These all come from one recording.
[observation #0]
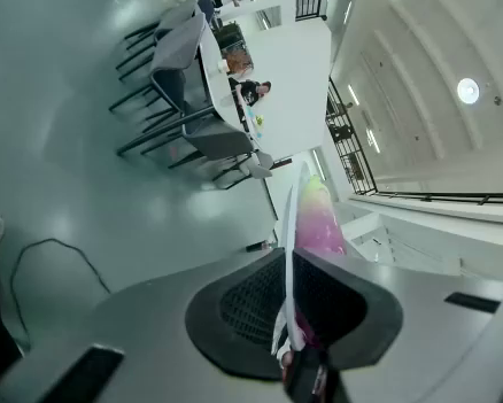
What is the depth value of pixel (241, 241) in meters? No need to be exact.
Roughly 2.9 m.
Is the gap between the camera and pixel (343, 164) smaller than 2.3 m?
no
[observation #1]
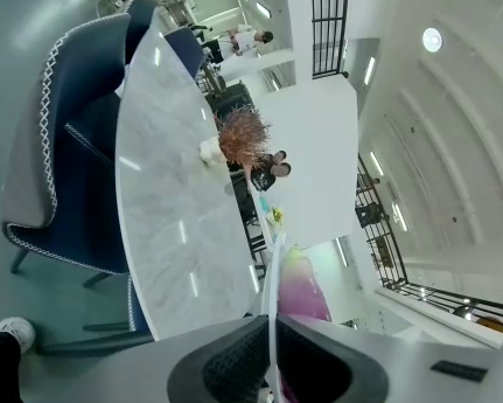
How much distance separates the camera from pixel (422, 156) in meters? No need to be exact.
Approximately 4.5 m.
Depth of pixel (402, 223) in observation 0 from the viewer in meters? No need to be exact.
I'd estimate 2.1 m.
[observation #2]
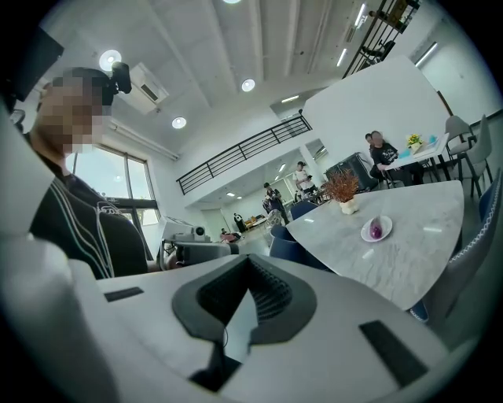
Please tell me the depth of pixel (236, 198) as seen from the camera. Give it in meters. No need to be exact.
Approximately 7.4 m.
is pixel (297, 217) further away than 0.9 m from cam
yes
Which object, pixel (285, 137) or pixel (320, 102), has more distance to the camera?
Pixel (285, 137) is further.
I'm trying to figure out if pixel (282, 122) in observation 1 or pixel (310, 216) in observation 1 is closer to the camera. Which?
Pixel (310, 216) in observation 1 is closer.
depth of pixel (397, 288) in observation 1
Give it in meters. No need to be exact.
It's about 3.7 m away.
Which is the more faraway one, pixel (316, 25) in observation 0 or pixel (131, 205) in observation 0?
I think pixel (316, 25) in observation 0.
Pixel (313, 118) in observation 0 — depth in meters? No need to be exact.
Approximately 3.8 m.
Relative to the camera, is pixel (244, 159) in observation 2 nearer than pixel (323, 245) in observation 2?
no
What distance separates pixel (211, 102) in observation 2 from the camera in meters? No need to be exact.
About 4.5 m from the camera.
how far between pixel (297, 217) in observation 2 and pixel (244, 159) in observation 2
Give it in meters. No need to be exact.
They're about 4.0 m apart.
